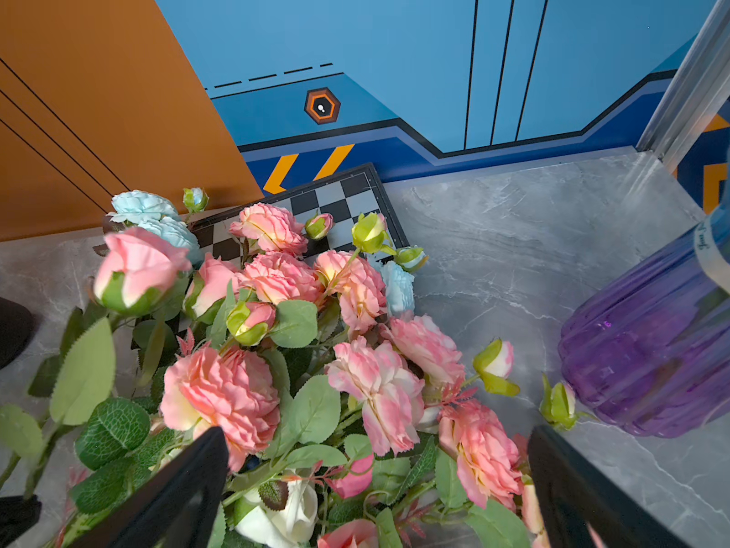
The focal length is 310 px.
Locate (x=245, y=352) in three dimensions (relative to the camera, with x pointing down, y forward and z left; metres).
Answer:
(0.050, 0.216, 0.082)

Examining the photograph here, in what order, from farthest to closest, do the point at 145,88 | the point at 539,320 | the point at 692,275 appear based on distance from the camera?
the point at 145,88 → the point at 539,320 → the point at 692,275

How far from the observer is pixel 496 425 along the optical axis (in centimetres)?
21.5

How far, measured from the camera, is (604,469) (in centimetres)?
23.8

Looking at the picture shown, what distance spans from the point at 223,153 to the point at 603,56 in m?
0.503

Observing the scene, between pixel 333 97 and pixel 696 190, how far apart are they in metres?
0.493

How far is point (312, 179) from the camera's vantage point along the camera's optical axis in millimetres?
484

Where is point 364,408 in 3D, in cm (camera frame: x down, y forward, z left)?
(7.5, 18.7, 0.0)

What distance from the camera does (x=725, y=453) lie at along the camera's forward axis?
23.0 centimetres

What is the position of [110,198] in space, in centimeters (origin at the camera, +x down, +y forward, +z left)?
(-11.4, 51.3, 41.2)

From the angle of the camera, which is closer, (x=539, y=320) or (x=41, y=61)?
(x=539, y=320)

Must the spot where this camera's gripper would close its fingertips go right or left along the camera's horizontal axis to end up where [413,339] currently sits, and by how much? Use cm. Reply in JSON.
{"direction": "right", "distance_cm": 3.0}

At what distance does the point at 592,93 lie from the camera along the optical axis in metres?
0.381

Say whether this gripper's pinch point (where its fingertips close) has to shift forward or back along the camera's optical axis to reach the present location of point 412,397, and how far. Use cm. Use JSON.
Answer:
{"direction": "forward", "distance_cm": 9.5}

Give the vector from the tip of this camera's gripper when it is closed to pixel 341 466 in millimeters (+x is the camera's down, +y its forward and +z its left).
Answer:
(81, 131, 21)

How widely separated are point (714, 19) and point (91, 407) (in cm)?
65.0

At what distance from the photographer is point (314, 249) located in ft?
1.192

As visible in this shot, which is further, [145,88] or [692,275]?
[145,88]

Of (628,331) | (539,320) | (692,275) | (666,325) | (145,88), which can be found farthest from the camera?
(145,88)

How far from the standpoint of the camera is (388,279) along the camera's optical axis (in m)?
0.267

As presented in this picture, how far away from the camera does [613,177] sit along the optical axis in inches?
15.22

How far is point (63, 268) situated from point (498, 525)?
0.638m

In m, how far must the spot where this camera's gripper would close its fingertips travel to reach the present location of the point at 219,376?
0.129

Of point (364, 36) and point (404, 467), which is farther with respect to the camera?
point (364, 36)

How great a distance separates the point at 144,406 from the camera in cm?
25.2

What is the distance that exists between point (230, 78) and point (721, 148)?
600 mm

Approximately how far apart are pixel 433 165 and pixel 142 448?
44.2 centimetres
